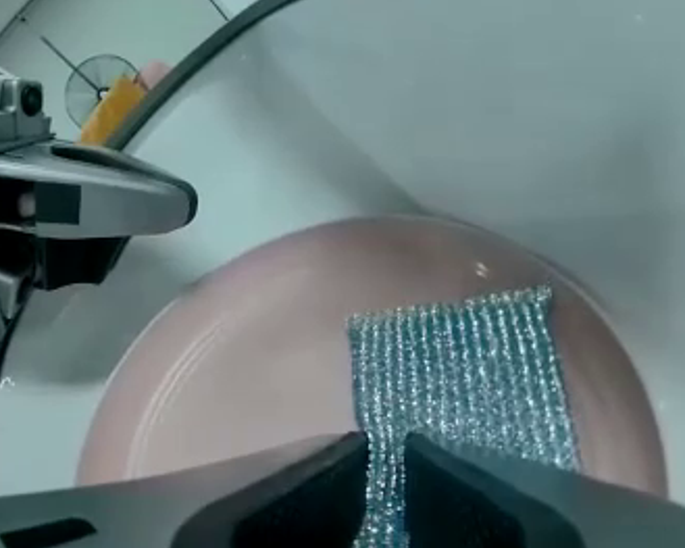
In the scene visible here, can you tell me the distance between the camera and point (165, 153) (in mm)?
233

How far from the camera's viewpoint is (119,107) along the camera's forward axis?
1111 millimetres

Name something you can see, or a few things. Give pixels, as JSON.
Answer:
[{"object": "plate", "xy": [215, 374]}, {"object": "scrubber", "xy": [475, 374]}]

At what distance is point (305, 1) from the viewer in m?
0.141

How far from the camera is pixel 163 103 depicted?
0.225 meters

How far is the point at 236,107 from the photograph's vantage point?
0.225m

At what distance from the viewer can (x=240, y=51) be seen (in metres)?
0.210

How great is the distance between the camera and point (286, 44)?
176 millimetres
